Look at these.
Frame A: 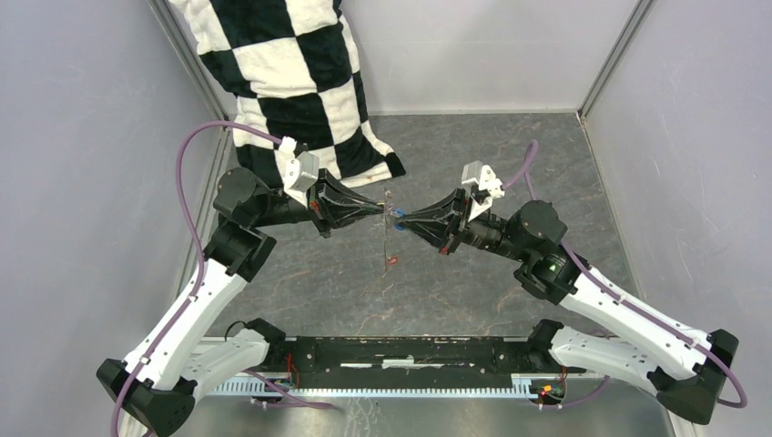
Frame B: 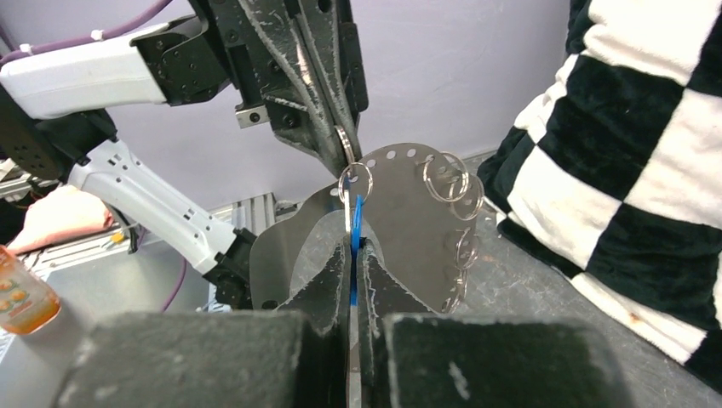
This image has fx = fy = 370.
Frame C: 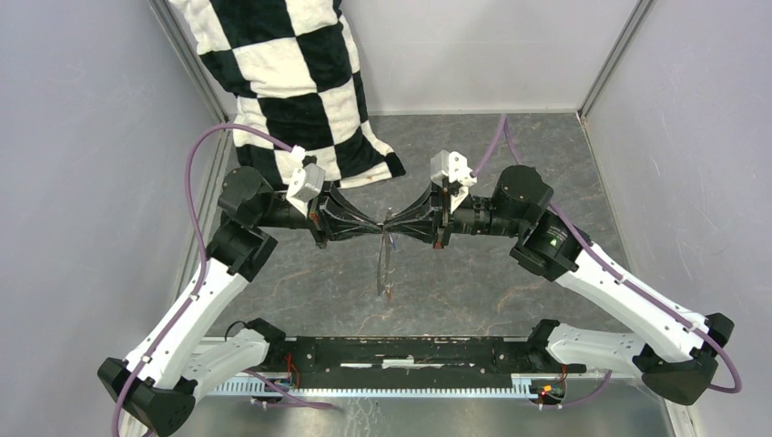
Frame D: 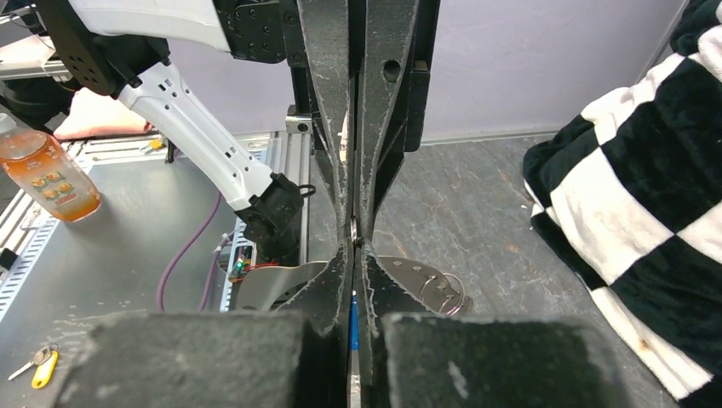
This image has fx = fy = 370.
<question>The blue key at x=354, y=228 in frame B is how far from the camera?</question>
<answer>137 mm</answer>
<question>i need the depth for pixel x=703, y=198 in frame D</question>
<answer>409 mm</answer>
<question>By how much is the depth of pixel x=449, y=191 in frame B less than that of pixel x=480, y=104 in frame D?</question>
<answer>644 mm</answer>
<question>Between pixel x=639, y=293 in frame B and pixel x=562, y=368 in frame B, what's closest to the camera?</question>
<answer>Pixel x=562, y=368 in frame B</answer>
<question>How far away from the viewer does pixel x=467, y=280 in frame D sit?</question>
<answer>562 mm</answer>
